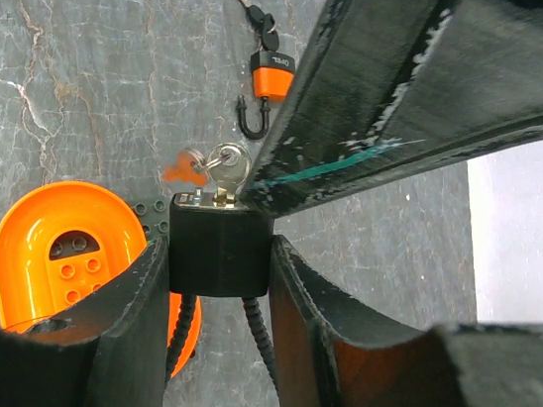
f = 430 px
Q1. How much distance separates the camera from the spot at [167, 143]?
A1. The image puts the spot at [167, 143] at a depth of 34.3 centimeters.

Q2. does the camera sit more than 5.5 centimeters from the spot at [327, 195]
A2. Yes

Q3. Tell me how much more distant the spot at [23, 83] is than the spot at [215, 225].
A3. Seen from the camera, the spot at [23, 83] lies further off than the spot at [215, 225] by about 14.5 centimeters.

